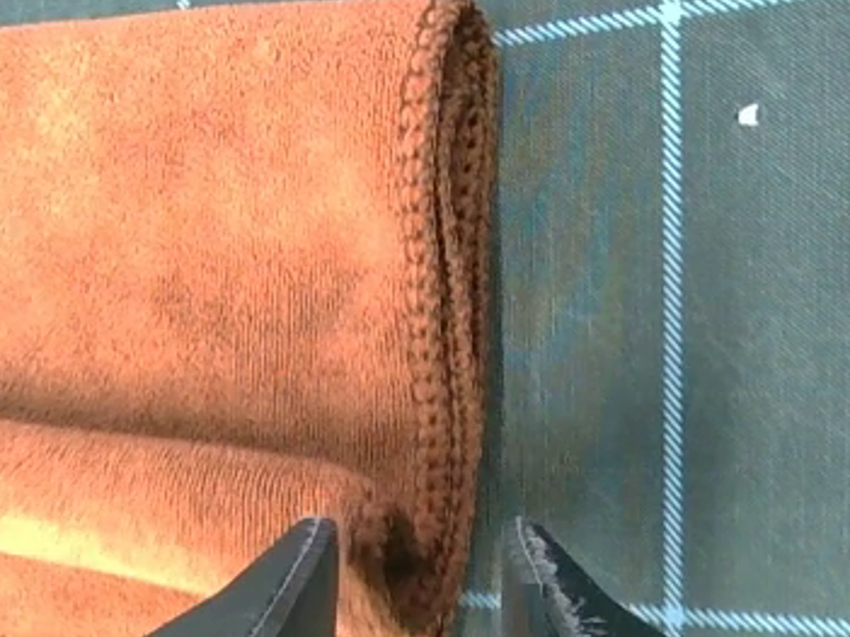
| the brown towel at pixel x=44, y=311 fingertip range (metres) | 0.113 |
